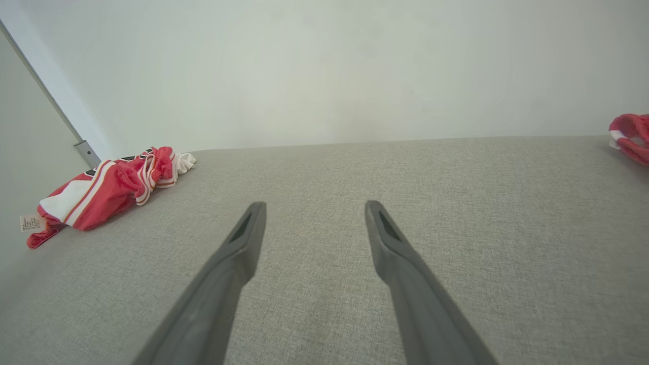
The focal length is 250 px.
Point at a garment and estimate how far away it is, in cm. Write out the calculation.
Position in the image: (113, 186)
Edges: (95, 168), (117, 213)
Apparent size = √((117 - 95)² + (213 - 168)²) = 50 px
Actual size ≈ 6.6 cm
Depth = focal length · actual size / apparent size = 250 · 6.6 / 50 = 33.0 cm
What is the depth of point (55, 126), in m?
0.78
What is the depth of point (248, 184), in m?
0.33
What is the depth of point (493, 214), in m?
0.20
